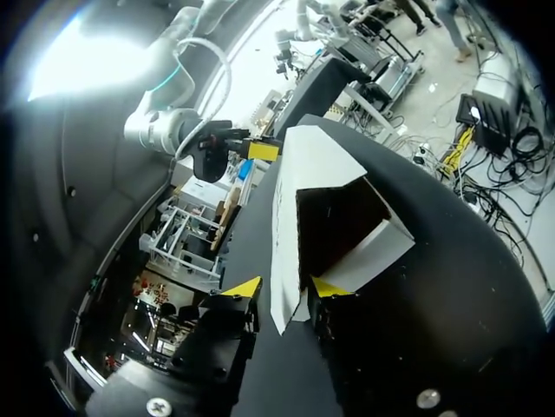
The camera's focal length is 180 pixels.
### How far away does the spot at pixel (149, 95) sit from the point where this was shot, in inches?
9.6

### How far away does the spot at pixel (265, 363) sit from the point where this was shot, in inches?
8.0

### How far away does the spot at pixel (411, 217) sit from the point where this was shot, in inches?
4.9

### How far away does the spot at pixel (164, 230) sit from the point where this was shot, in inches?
107.5

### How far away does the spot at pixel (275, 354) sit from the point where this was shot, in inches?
7.8

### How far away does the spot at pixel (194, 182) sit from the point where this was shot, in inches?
158.4

